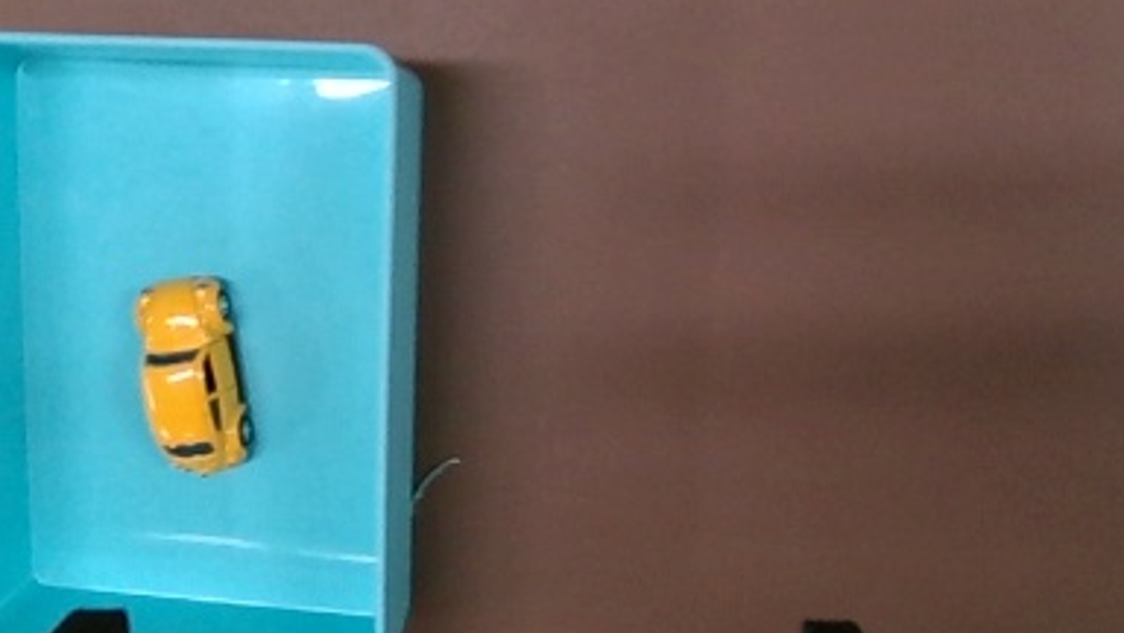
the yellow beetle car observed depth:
59.8 cm
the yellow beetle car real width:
5.1 cm
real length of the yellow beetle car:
10.5 cm
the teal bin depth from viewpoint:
62.1 cm
